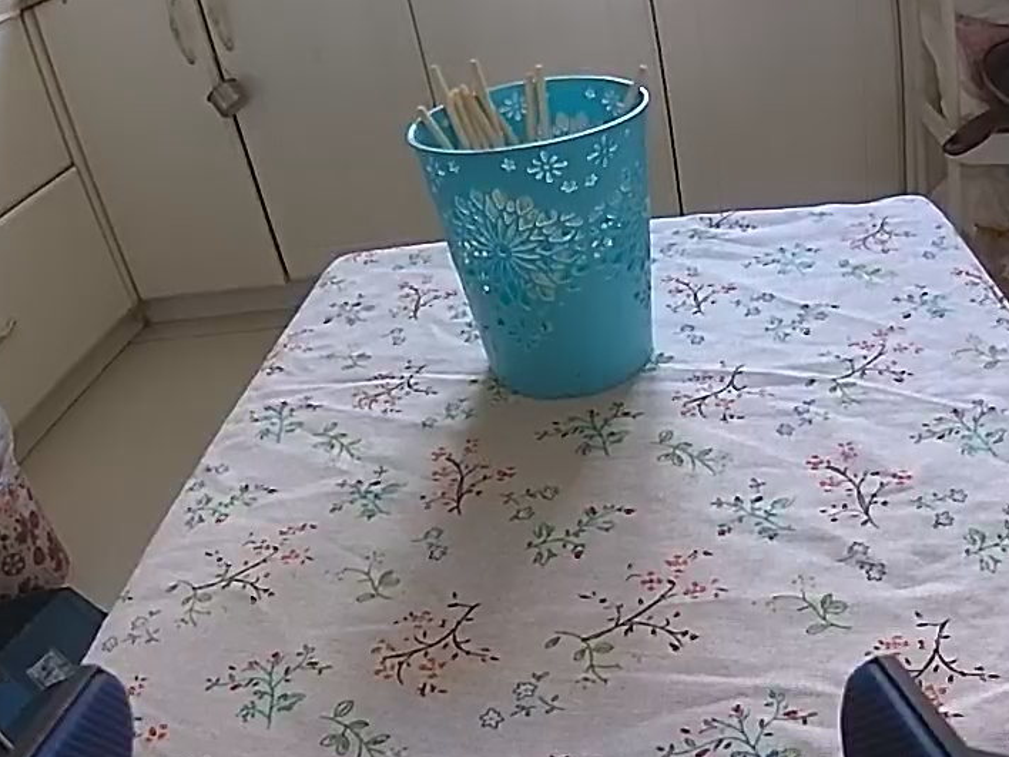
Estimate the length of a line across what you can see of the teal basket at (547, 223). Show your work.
Physical size: about 10.8 cm
Opposite edges: (458, 271), (647, 212)
Apparent size = sqrt((647 - 458)^2 + (271 - 212)^2) = 198 px
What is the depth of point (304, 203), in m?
1.520
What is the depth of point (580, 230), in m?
0.440
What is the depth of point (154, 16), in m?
1.336
